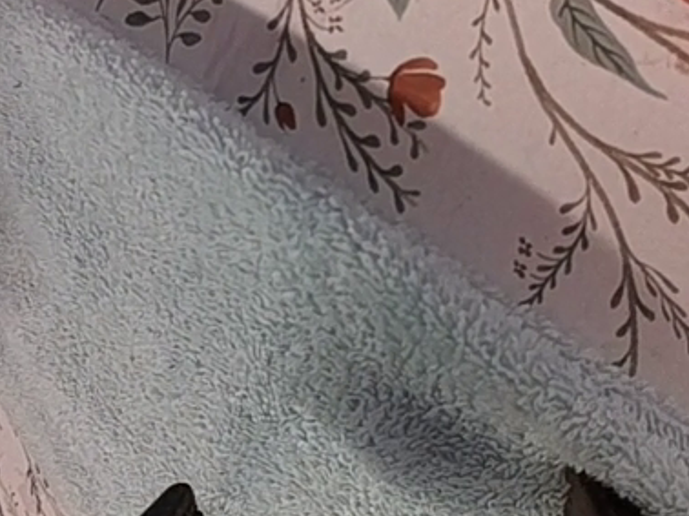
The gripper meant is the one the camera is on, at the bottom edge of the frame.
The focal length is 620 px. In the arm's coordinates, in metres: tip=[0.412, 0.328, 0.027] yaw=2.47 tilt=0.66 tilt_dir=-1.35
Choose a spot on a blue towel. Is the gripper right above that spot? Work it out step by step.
Blue towel: pixel (186, 309)
Going straight down, the gripper lands at: (421, 481)
Offset right in the picture ≈ -0.057 m
Offset up in the picture ≈ 0.026 m
Picture right, in the arm's axes = (cos(yaw), sin(yaw)) = (cos(2.47), sin(2.47)) = (-0.783, 0.622)
Picture up, in the arm's axes = (-sin(yaw), cos(yaw)) = (-0.622, -0.783)
Move = offset right * picture right + offset up * picture up = -0.057 * (-0.783, 0.622) + 0.026 * (-0.622, -0.783) = (0.028, -0.056) m
New position = tip + move = (0.412, 0.328) + (0.028, -0.056) = (0.440, 0.272) m
Distance to move = sqrt(0.028^2 + (-0.056)^2) = 0.063 m
Lined up (within 0.02 m)? 0.063 >= 0.02, so no
